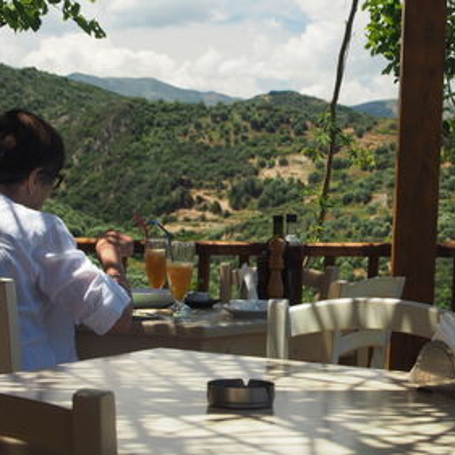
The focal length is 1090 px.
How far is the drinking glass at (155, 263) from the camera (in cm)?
339.6
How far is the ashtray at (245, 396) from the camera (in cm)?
171.9
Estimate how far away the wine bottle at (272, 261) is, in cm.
350.8
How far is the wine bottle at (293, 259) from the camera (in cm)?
345.3
